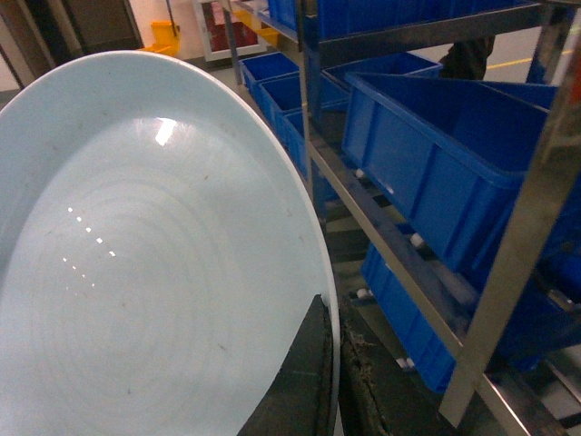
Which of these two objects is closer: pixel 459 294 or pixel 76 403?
pixel 76 403

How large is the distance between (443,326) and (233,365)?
442 millimetres

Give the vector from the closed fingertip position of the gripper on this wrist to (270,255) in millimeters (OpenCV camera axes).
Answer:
(-17, -14, 8)

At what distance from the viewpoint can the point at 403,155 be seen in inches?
24.35

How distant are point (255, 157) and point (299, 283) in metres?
0.040

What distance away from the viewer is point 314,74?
81.5 centimetres

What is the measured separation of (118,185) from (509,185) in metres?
0.430

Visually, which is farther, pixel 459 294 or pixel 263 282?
pixel 459 294

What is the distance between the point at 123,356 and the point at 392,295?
0.882 m

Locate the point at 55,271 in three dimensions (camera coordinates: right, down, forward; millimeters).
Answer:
(-96, 18, 145)

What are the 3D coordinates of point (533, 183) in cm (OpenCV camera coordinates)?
(19.4, -3.4, 29.8)

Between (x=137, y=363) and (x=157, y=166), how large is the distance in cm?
7.0

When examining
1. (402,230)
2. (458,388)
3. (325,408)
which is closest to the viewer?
(325,408)

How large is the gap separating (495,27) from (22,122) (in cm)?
114.7

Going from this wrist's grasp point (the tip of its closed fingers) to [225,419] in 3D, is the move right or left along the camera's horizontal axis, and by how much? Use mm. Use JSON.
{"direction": "left", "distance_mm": 31}

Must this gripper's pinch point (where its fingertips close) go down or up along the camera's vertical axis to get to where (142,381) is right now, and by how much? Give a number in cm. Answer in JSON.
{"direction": "down", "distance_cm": 3.1}

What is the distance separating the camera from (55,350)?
0.140 meters

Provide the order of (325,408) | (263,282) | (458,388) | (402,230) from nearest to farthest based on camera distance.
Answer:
(325,408) → (263,282) → (458,388) → (402,230)

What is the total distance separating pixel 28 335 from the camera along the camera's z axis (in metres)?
0.145

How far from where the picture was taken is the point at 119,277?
5.23 inches

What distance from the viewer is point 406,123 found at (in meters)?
0.594

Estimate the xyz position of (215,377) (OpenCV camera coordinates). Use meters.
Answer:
(-0.026, 0.049, 0.116)

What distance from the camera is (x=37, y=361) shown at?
14.2 centimetres

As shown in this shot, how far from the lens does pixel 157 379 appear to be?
123 mm

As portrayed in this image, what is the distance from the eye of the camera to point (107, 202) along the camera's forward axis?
14.0 cm

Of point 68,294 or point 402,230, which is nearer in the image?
point 68,294

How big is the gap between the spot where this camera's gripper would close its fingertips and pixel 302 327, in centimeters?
2.1
